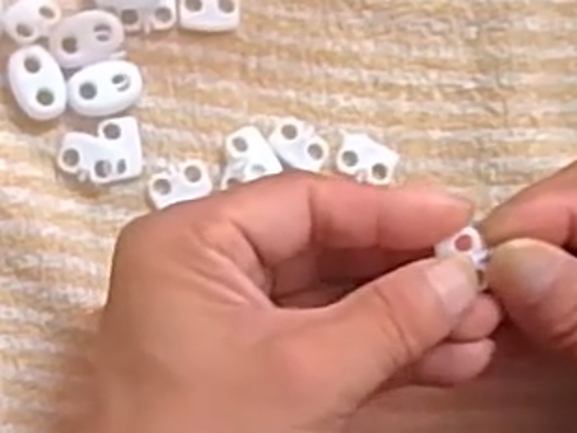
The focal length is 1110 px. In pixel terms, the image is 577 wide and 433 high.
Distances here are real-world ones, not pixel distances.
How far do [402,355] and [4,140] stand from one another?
0.133m

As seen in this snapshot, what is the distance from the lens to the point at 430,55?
357 mm

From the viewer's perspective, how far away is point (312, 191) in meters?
0.287

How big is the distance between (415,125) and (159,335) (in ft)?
0.423

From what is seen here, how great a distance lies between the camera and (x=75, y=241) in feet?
1.058

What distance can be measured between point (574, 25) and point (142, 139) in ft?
0.468

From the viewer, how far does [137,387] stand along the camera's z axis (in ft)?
0.848

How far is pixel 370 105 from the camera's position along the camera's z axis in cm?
35.1

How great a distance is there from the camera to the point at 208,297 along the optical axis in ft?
0.885

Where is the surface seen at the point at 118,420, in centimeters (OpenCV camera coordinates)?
(-4.0, 4.8, 25.7)

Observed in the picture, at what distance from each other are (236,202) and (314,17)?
0.299ft

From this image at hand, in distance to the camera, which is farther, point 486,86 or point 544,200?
point 486,86

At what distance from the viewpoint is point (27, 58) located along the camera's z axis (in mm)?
321

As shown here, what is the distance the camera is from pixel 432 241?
0.295 meters

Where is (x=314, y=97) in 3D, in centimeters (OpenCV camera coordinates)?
(0.8, -3.6, 34.7)

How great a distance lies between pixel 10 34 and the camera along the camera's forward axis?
1.049ft

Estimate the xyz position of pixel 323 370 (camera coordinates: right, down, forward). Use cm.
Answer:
(0.8, 3.6, 25.8)

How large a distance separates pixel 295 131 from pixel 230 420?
0.120 metres

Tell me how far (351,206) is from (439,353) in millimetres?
48
